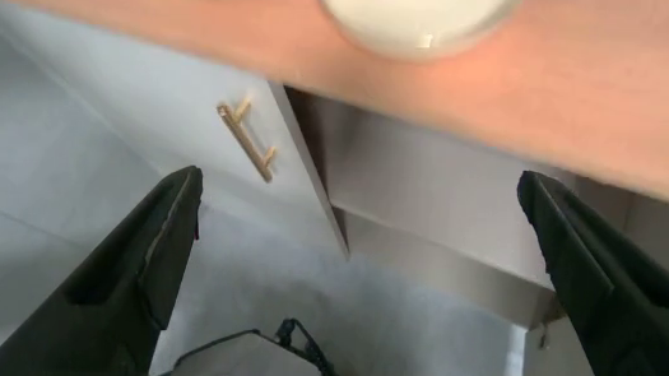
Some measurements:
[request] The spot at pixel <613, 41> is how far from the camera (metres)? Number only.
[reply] 0.278
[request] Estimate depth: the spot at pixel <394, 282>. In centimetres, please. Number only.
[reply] 91.4
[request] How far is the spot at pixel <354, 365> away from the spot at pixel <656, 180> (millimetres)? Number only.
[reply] 771
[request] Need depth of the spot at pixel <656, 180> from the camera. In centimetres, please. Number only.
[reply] 22.6
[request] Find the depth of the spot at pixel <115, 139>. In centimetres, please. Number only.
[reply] 73.4
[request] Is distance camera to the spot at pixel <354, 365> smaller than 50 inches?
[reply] Yes.
